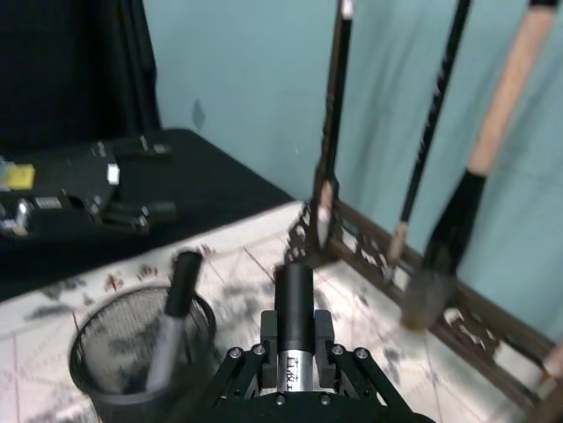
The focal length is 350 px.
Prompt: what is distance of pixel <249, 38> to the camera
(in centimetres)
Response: 55.6 centimetres

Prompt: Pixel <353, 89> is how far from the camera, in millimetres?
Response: 424 millimetres

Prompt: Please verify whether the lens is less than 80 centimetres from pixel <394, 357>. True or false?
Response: true

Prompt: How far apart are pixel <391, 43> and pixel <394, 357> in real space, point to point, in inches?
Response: 12.5 inches

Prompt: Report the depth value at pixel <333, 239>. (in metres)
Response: 0.371 metres

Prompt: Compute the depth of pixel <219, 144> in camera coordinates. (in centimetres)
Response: 74.1 centimetres

